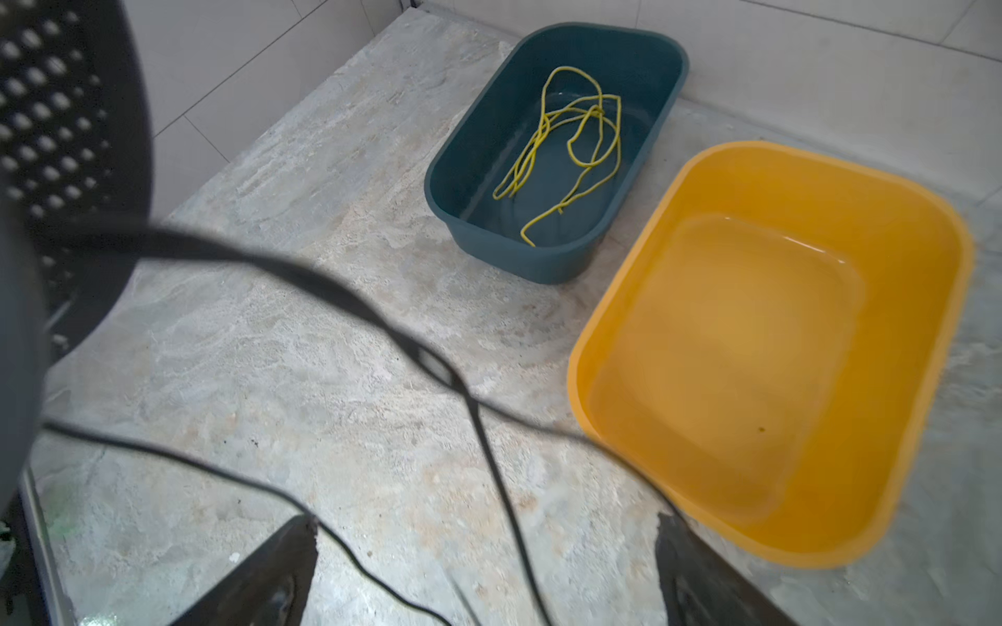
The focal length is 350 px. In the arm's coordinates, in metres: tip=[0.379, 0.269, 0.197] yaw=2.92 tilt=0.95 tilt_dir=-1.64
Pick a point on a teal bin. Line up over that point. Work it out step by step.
Teal bin: pixel (638, 63)
Where the gripper would land: (528, 532)
Gap right in the picture ≈ 0.133 m
Gap up in the picture ≈ 0.371 m
Picture right, in the arm's axes = (cos(yaw), sin(yaw)) = (cos(2.92), sin(2.92)) = (-0.976, 0.220)
Picture up, in the arm's axes = (-sin(yaw), cos(yaw)) = (-0.220, -0.976)
Move = gap right * picture right + gap up * picture up = 0.133 * (-0.976, 0.220) + 0.371 * (-0.220, -0.976) = (-0.211, -0.333) m
Target = tip + move = (0.379, 0.269) + (-0.211, -0.333) = (0.168, -0.064) m
Distance to move = sqrt((-0.211)^2 + (-0.333)^2) = 0.394 m
Lined up to begin with (within 0.02 m)? 0.394 >= 0.02, so no
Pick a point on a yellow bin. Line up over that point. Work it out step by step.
Yellow bin: pixel (760, 355)
Where the gripper would land: (528, 532)
Gap right in the picture ≈ 0.178 m
Gap up in the picture ≈ 0.108 m
Picture right, in the arm's axes = (cos(yaw), sin(yaw)) = (cos(2.92), sin(2.92)) = (-0.976, 0.220)
Picture up, in the arm's axes = (-sin(yaw), cos(yaw)) = (-0.220, -0.976)
Move = gap right * picture right + gap up * picture up = 0.178 * (-0.976, 0.220) + 0.108 * (-0.220, -0.976) = (-0.197, -0.066) m
Target = tip + move = (0.379, 0.269) + (-0.197, -0.066) = (0.182, 0.203) m
Distance to move = sqrt((-0.197)^2 + (-0.066)^2) = 0.208 m
Lined up to begin with (within 0.02 m)? 0.208 >= 0.02, so no
